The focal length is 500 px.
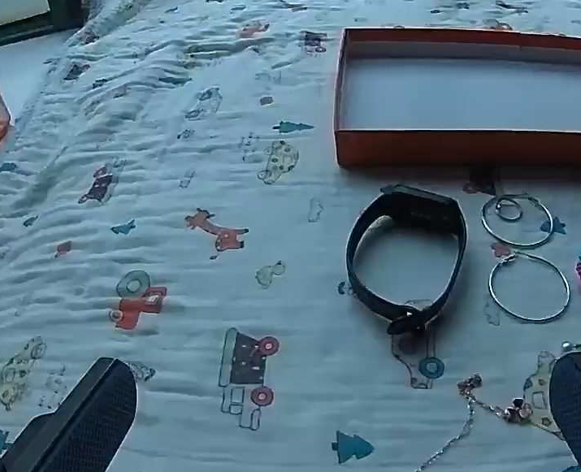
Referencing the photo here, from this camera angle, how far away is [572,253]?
0.906 ft

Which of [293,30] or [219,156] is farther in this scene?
[293,30]

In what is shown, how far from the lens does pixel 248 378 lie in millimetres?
246

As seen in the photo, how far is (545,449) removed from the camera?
0.637 feet

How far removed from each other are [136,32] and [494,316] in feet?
1.760

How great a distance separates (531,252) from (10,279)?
0.349 metres

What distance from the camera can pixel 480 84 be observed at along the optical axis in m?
0.422

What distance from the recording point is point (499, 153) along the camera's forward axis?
331mm

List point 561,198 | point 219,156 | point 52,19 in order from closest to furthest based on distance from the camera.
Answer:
point 561,198
point 219,156
point 52,19

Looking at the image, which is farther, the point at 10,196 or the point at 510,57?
the point at 510,57

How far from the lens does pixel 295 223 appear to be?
0.321m

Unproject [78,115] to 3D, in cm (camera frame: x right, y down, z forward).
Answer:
(-21.1, -11.5, 45.2)

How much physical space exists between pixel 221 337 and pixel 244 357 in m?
0.019

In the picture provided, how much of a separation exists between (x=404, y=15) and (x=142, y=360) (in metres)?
0.486

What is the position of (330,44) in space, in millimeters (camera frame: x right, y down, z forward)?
(40, -203, 502)

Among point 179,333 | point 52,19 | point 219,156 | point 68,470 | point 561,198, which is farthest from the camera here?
point 52,19

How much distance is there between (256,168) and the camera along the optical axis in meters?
0.368

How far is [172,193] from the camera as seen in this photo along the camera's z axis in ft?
1.170

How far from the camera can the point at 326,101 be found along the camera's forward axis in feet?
1.392

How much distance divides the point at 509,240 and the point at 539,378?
9.8 centimetres

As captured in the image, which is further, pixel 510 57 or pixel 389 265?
pixel 510 57

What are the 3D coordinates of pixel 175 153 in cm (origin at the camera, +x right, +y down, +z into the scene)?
(-9.4, -6.6, 39.3)

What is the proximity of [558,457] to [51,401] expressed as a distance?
0.259m
